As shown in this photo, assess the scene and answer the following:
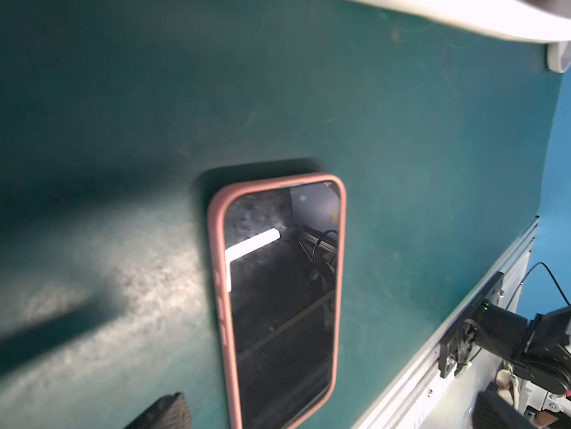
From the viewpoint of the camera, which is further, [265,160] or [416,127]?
[416,127]

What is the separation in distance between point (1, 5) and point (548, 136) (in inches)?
24.68

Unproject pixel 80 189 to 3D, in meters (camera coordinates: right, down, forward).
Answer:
(-0.064, -0.007, 0.107)

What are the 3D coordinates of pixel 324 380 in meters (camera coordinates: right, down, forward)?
(0.029, 0.110, 0.205)

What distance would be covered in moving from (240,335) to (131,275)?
0.057 m

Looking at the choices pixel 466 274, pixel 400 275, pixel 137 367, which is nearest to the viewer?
pixel 137 367

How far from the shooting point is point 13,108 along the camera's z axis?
0.313 feet

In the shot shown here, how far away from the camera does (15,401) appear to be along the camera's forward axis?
10.9cm

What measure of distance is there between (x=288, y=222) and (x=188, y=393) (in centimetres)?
8.9

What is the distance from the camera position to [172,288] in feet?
0.431

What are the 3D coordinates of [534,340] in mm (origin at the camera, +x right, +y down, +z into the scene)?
(311, 147, 322)

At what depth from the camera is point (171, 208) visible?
124 mm

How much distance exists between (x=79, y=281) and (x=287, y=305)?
92 mm

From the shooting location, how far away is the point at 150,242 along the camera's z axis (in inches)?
4.79

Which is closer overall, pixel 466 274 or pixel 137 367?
pixel 137 367

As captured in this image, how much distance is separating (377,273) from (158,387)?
0.504 feet

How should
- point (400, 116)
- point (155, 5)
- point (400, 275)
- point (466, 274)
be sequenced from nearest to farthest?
point (155, 5) < point (400, 116) < point (400, 275) < point (466, 274)

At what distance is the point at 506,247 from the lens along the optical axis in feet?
1.455

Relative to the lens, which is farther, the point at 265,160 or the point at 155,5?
the point at 265,160

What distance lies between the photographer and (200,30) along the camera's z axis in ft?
0.380

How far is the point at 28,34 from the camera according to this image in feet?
0.307

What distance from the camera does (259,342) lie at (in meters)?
0.160

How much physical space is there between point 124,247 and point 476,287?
1.473 feet
